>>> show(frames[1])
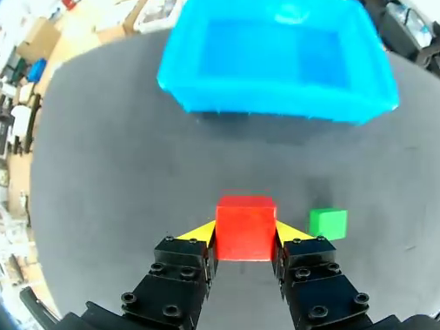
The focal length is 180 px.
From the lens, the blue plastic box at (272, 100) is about 158 mm away.
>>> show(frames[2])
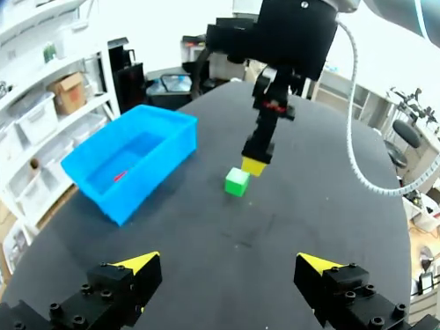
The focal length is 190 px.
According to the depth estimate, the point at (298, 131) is 471 mm from the camera.
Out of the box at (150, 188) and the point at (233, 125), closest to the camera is the box at (150, 188).
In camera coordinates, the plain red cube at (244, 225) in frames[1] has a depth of 99 mm.
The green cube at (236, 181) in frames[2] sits 282 mm from the camera.
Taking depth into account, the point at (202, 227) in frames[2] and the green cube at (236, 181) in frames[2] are 86 mm apart.
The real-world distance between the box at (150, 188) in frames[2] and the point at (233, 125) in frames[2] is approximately 271 mm.
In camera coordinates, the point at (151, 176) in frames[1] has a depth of 205 mm.
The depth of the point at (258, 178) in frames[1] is 190 mm.
